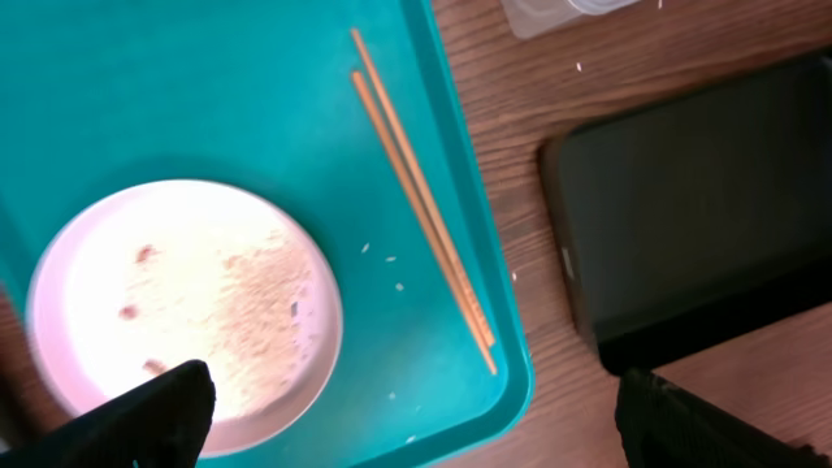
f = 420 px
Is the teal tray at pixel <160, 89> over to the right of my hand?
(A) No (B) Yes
(A)
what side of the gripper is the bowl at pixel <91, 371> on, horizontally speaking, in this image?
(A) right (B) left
(B)
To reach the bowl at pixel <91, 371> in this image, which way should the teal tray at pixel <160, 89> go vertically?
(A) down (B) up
(A)
